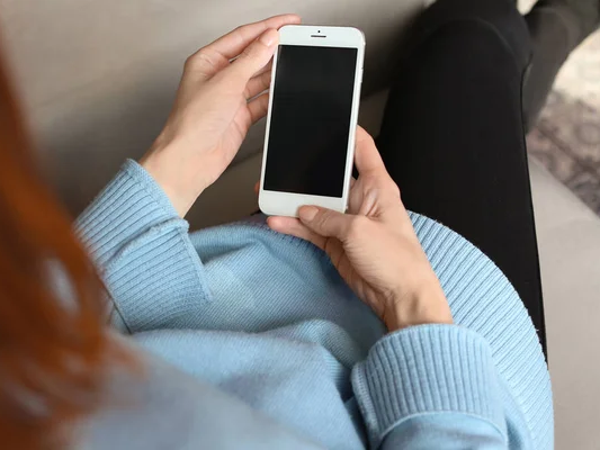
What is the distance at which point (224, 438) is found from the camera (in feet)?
0.93

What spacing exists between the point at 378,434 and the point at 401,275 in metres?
0.14

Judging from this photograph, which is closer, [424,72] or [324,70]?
[324,70]

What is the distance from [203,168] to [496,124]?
14.2 inches

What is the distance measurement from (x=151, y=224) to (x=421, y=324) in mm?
239

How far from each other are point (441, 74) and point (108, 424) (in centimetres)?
58

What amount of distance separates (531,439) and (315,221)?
0.28 m

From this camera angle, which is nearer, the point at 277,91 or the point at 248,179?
the point at 277,91

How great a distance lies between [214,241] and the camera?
558 mm

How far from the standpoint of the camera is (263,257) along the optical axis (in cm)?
55

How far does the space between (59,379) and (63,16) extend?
444 mm

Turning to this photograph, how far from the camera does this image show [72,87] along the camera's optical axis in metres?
0.59

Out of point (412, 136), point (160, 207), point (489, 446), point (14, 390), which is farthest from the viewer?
point (412, 136)

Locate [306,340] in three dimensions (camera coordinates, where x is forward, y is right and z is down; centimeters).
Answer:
(47, 1, 10)

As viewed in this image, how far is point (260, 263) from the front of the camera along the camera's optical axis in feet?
1.79

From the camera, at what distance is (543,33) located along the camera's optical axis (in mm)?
895

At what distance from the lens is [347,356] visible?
48cm

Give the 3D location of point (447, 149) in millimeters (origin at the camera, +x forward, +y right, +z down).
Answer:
(660, 173, -89)

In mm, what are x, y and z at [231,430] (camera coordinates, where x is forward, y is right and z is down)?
(288, -35, 106)

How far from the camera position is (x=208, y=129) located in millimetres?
560

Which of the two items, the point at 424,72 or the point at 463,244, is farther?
the point at 424,72

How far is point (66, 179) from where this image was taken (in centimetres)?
67

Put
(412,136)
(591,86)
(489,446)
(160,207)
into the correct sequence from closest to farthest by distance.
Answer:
(489,446), (160,207), (412,136), (591,86)
